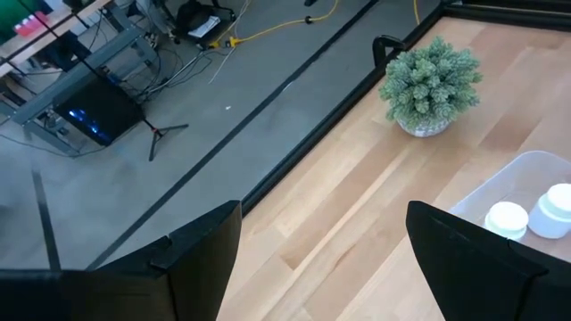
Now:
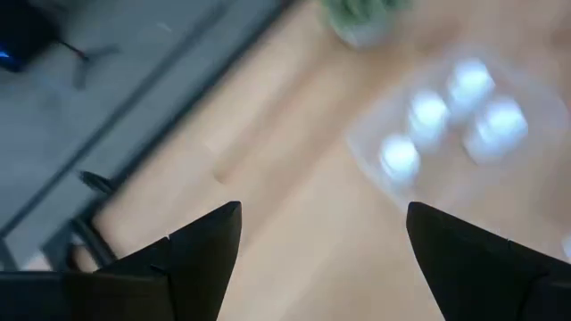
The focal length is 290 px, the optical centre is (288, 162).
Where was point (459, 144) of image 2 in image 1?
[546, 241]
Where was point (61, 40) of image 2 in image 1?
[144, 119]
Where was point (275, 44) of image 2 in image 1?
[340, 133]
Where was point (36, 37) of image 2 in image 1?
[124, 117]
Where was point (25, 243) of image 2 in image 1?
hidden
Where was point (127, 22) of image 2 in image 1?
[196, 104]
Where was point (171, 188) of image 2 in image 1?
[241, 267]
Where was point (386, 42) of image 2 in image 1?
[450, 133]
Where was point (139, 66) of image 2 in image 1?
[203, 141]
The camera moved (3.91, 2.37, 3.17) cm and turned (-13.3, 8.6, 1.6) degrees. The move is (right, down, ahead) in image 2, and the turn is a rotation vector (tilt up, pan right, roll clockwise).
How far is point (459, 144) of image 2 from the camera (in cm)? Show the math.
Same point in image 1: (546, 241)
Lens distortion: small
Without the rotation = (546, 241) rotated by (13.3, -8.6, -1.6) degrees = (472, 162)
Shift in y = 162 - 144 = 18 px
Pixels from centre = 162 - 162 = 0 px
Depth = (focal length * move down - pixels from centre * move ahead) / shift = (290 * 2.37 - 0 * 3.17) / 18 = (687.3 - 0) / 18 = 687.3 / 18 = 38.2 cm
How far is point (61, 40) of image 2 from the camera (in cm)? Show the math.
Same point in image 1: (144, 119)
Lens distortion: small
Without the rotation = (144, 119) rotated by (13.3, -8.6, -1.6) degrees = (70, 44)
Shift in x = 70 - 61 = 9 px, too small to triangulate
Depth ~ 222.6 cm
